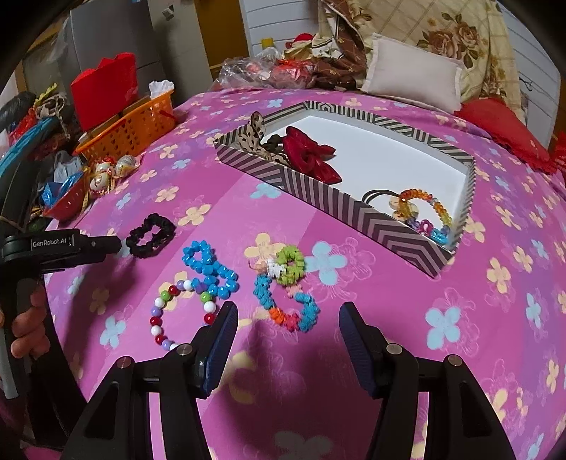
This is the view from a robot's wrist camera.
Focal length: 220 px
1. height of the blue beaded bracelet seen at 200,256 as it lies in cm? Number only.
1.5
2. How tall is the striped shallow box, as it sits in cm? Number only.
3.3
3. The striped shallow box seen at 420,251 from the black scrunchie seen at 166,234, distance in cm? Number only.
24.8
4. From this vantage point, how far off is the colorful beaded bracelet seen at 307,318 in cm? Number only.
14.5
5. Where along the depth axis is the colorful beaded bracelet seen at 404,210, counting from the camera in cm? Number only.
18.8
